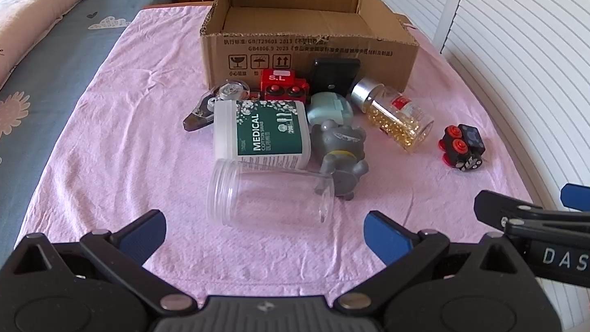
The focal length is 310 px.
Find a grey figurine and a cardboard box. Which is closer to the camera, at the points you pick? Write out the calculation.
Grey figurine: pixel (337, 145), depth ≈ 26.1 cm
Cardboard box: pixel (260, 22), depth ≈ 46.8 cm
Comparison: 26.1 < 46.8
Closer to the camera: grey figurine
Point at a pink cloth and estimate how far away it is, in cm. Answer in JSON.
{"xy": [125, 156], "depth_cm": 28.8}
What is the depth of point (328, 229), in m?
0.24
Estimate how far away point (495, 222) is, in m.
0.12
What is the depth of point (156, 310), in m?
0.06
